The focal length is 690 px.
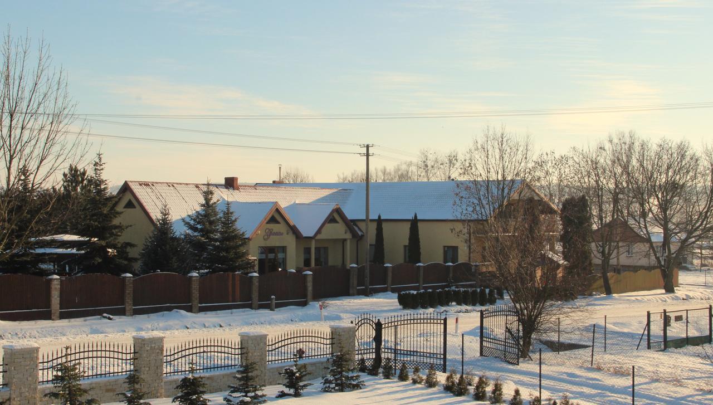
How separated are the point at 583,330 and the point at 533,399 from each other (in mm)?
14705

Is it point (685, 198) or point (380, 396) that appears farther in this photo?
point (685, 198)

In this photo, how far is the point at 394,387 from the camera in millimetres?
17266

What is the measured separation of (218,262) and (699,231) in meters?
34.8

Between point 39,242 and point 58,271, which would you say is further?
point 58,271

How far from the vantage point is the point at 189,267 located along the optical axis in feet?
105

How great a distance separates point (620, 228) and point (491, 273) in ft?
57.1

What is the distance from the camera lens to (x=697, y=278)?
6575 centimetres

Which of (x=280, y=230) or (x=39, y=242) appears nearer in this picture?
(x=39, y=242)

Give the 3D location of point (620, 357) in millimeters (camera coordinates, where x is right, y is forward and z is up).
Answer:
(9238, 24000, -5412)

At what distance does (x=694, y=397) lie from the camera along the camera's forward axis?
1859 centimetres

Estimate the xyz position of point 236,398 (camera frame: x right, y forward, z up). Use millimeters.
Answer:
(-2666, 15250, -4354)

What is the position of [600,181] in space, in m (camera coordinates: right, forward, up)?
(16.72, 47.12, 1.45)

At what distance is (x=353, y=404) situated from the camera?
15141 millimetres

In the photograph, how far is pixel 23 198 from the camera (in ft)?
59.5

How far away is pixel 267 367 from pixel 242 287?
13.3 m

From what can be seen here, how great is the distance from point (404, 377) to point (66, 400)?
333 inches

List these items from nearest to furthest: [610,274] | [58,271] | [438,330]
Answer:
[438,330], [58,271], [610,274]

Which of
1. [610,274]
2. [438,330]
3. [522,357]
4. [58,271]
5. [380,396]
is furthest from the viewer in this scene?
[610,274]

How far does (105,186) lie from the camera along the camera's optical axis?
31.2 metres

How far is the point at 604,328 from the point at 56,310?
73.5ft

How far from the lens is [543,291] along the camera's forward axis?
892 inches

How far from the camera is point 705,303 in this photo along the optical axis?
138 feet
